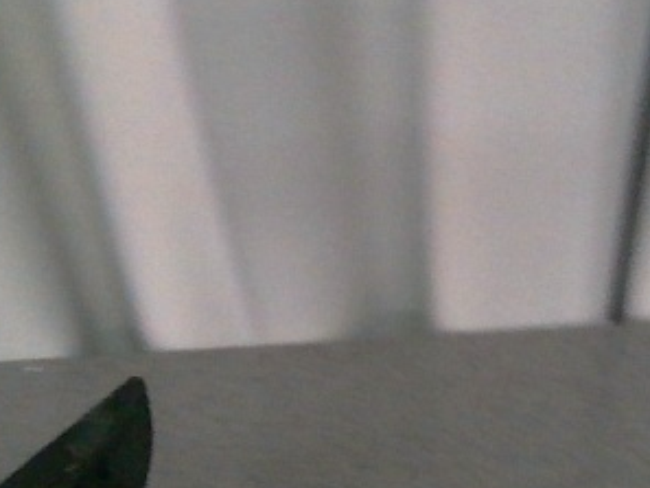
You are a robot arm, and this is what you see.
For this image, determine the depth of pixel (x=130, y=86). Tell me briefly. From the viewpoint of this photo, pixel (x=130, y=86) is 44.5 cm away.
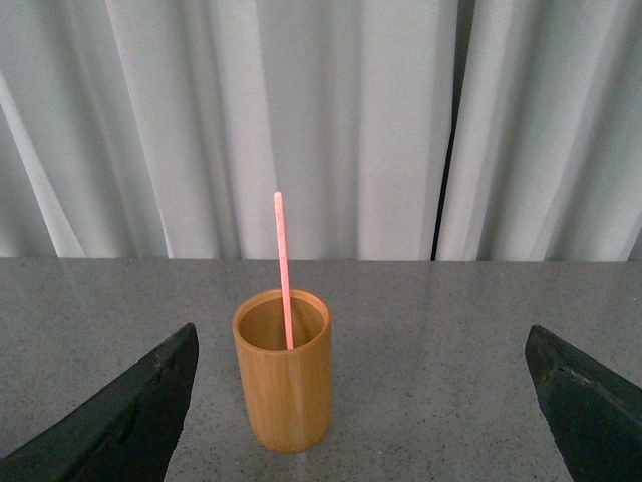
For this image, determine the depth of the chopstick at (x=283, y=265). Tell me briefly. From the viewpoint of this photo, the chopstick at (x=283, y=265) is 34.8 cm away.
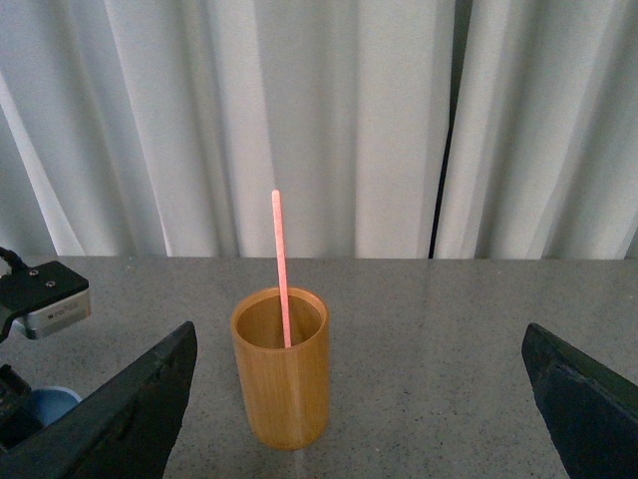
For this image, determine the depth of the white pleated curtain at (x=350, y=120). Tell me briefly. From the viewpoint of this photo, the white pleated curtain at (x=350, y=120) is 56.8 cm away.
